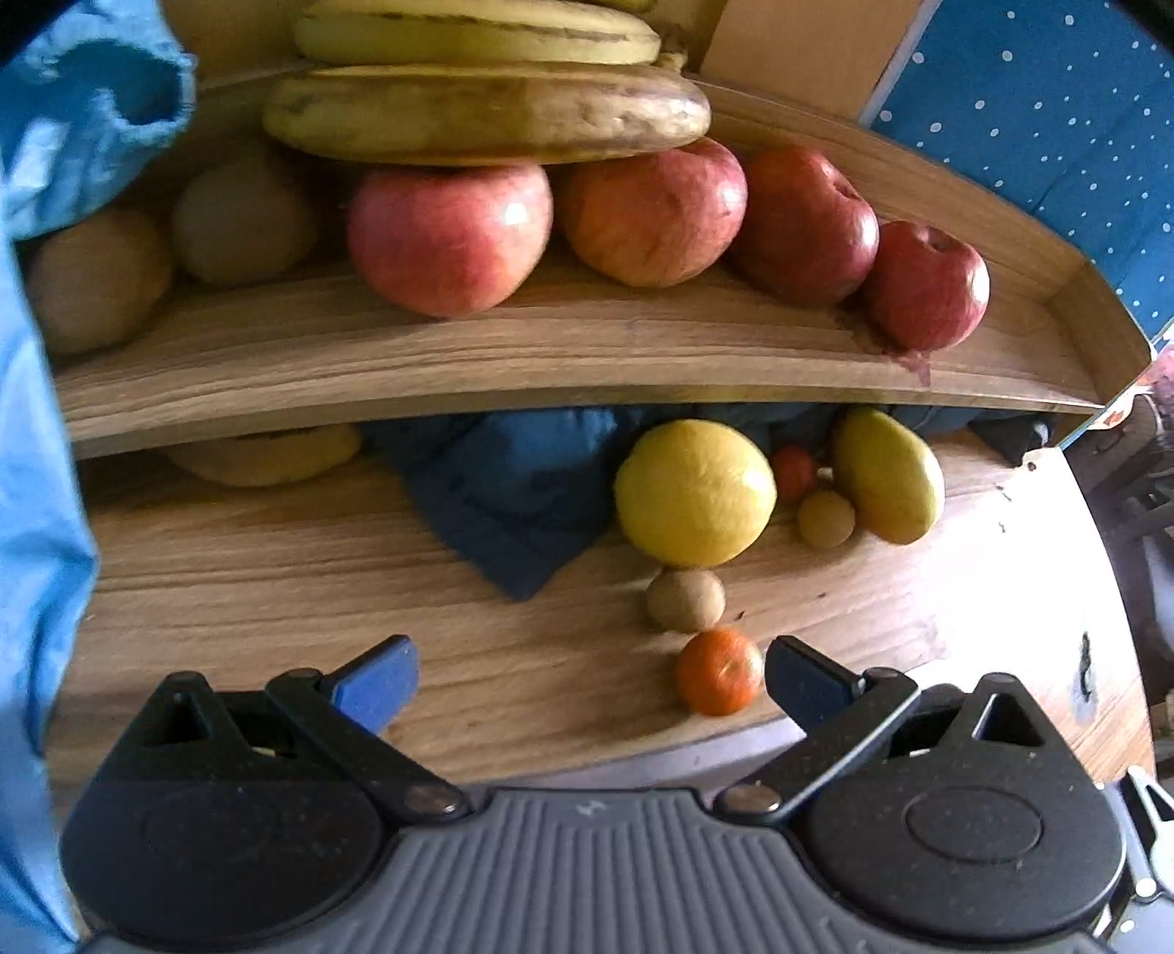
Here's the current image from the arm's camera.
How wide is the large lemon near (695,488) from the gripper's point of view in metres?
Edge to edge, the large lemon near (695,488) spans 0.057m.
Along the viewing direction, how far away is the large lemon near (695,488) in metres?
From the viewpoint of this photo, the large lemon near (695,488) is 0.186m away.
